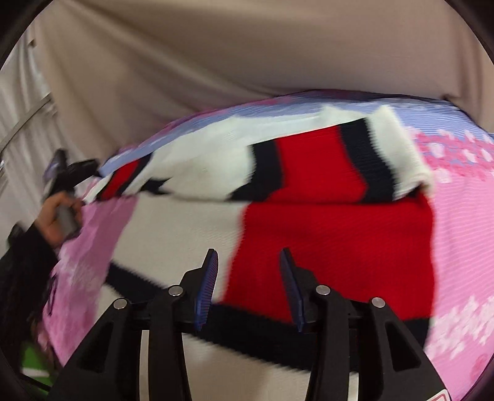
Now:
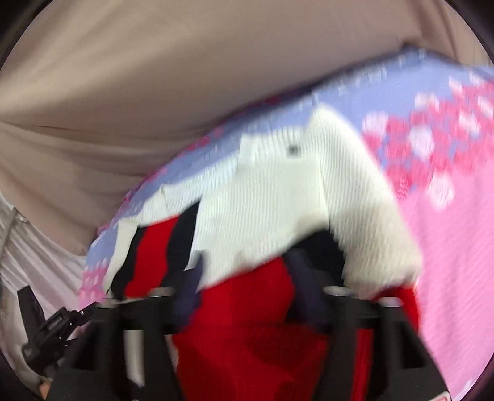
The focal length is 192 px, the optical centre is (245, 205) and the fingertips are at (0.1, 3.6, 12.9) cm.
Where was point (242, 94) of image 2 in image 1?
[323, 80]
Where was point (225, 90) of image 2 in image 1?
[314, 71]
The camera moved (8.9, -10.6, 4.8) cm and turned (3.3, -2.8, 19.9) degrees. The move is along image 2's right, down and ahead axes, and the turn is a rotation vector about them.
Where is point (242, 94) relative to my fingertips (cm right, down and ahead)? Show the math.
Same point in image 1: (323, 80)
Lens distortion: too large to triangulate
Depth by eye ≈ 27.9 cm
Right of the camera ≈ -0.5 cm
Down from the camera ≈ -18.3 cm
From the fingertips = (right, down, depth) - fingertips = (-0.5, -18.3, 27.9) - (0.1, 3.6, 12.9) = (-0.6, -21.9, 15.0) cm
Is that point where the fingertips would close? no
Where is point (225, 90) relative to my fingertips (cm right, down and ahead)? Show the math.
Same point in image 1: (314, 71)
Lens distortion: too large to triangulate
Depth by eye ≈ 26.4 cm
Right of the camera ≈ -3.2 cm
Down from the camera ≈ -18.2 cm
From the fingertips = (right, down, depth) - fingertips = (-3.2, -18.2, 26.4) - (0.1, 3.6, 12.9) = (-3.3, -21.8, 13.5) cm
Is that point where the fingertips would close? no
